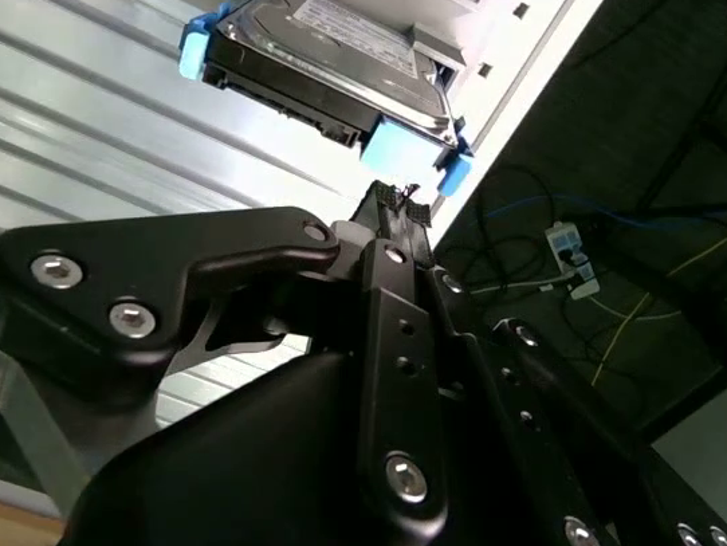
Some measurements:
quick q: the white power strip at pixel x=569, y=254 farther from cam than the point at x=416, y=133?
Yes.
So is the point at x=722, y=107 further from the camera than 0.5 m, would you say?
Yes.
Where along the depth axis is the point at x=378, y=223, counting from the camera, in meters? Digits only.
0.148
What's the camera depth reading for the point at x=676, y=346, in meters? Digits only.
1.476
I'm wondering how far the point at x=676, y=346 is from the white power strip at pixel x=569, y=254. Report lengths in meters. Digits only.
0.460
